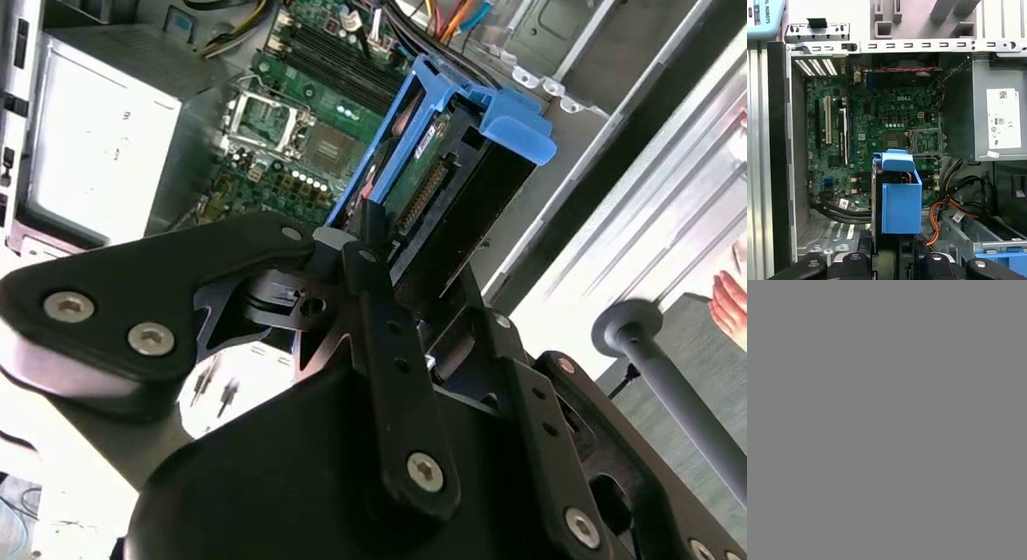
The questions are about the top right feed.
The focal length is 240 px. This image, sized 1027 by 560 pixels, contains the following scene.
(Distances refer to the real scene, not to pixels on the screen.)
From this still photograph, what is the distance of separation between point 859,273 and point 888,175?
5.0 centimetres

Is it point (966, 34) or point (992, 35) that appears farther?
point (992, 35)

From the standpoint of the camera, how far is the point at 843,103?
39.1cm

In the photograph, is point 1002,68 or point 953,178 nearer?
point 1002,68

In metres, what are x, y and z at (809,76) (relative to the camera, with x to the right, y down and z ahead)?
(-0.142, -0.116, 0.439)

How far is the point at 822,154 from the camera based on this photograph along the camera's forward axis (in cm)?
44.2

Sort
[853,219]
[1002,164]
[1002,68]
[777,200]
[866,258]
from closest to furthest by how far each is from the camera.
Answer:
[866,258] < [777,200] < [1002,68] < [853,219] < [1002,164]

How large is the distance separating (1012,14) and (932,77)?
26.6 cm

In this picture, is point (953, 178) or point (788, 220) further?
point (953, 178)

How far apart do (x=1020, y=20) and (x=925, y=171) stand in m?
0.35

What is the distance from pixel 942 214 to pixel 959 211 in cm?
3.0

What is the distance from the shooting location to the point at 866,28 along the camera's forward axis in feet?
1.53

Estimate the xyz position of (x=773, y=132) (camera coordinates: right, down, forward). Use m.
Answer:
(-0.138, -0.009, 0.286)

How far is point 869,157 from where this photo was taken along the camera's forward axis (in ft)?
1.47

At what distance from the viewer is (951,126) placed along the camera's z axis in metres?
0.41

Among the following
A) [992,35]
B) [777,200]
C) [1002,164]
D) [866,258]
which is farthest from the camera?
[992,35]

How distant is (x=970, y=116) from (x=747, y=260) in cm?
47.9

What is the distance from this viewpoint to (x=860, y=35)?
466mm

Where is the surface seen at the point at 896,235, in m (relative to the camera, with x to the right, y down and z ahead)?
(0.005, 0.051, 0.129)

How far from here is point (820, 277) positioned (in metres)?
0.10

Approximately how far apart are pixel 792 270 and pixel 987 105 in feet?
0.98

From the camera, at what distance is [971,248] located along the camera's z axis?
0.32 meters

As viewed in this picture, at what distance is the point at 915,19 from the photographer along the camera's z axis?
1.538 ft
